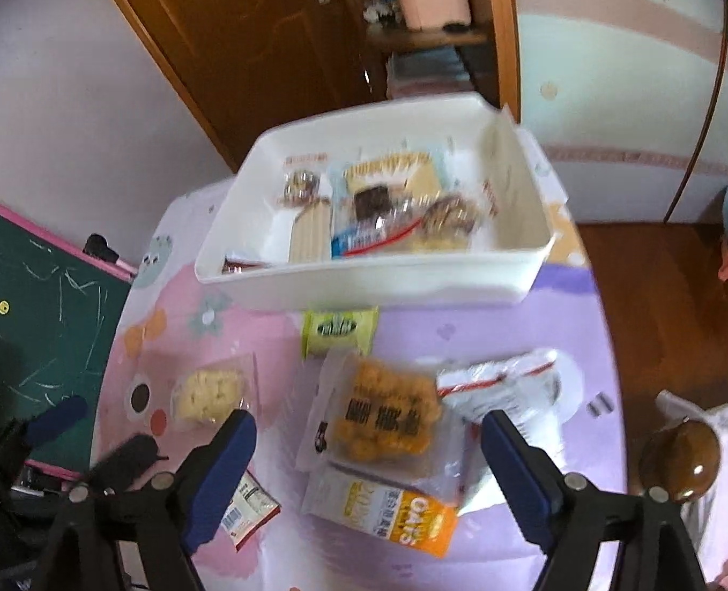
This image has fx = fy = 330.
what's the real distance the spot at pixel 469,561 to the white bin near 367,277
Give it in mm. Number only.
Answer:
238
Determine the distance from the spot at pixel 622,372 to the spot at pixel 164,117. Give it in mm. Number only.
Answer:
1972
Of the spot at pixel 164,117 and the white bin near 367,277, which is a longer way from the camera?
Answer:
spot at pixel 164,117
What distance separates the spot at pixel 282,107 from the camera (mm)? Number only.
Answer:
1274
nearer the camera? the spot at pixel 622,372 or the spot at pixel 364,177
Answer:
spot at pixel 364,177
